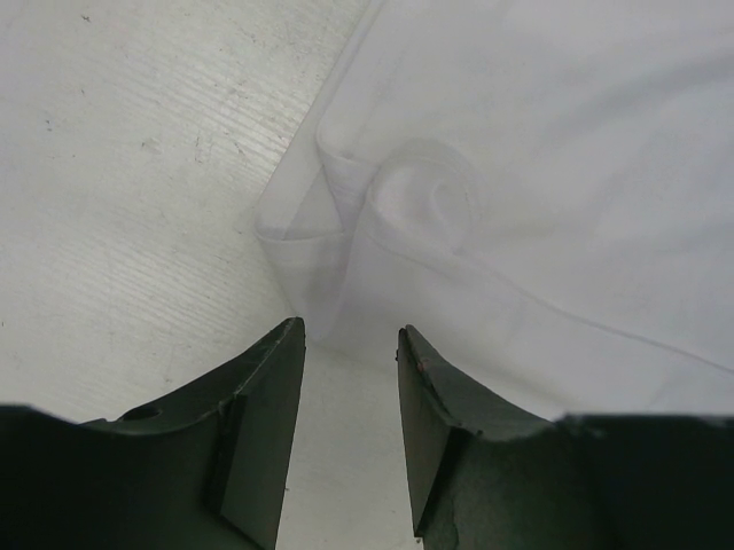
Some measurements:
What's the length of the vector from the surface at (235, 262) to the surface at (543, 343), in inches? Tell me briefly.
~6.5 inches

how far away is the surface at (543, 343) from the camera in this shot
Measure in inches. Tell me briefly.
The camera is 9.5 inches from the surface at (543, 343).

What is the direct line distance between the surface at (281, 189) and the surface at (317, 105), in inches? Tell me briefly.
Around 1.6 inches, point to point.

